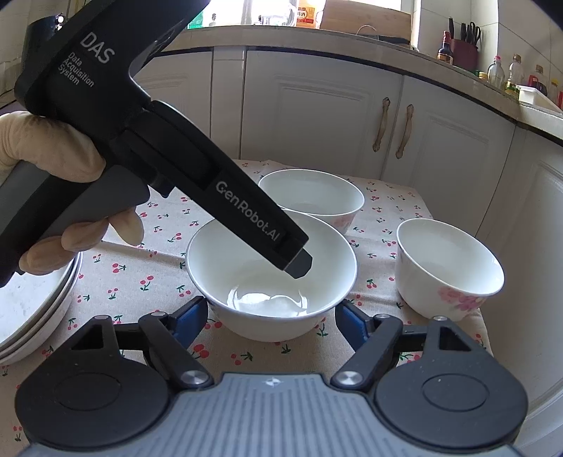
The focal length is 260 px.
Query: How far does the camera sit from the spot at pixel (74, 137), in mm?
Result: approx. 73 millimetres
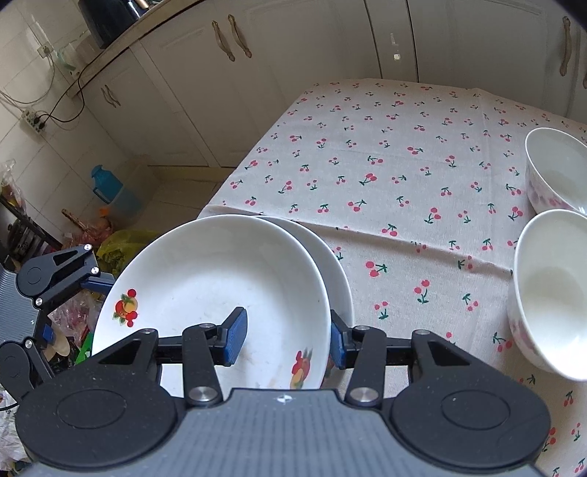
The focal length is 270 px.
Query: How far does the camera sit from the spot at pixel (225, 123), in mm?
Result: approx. 902 millimetres
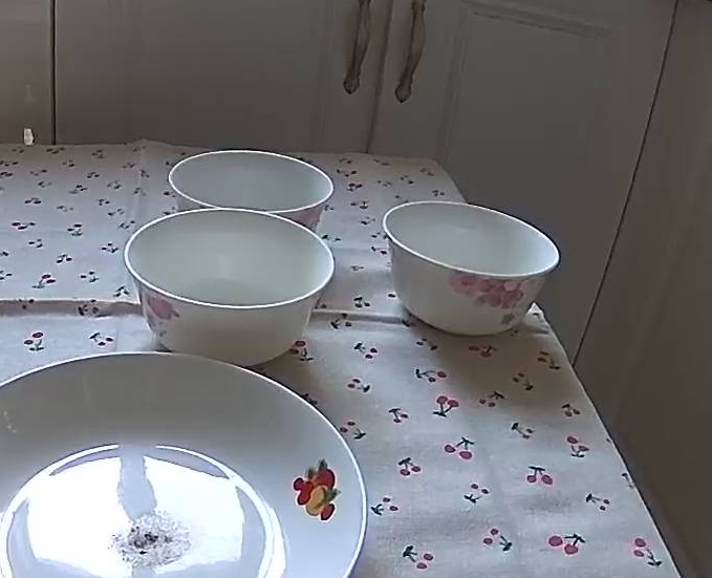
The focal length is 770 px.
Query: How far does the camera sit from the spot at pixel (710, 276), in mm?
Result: approx. 884 millimetres
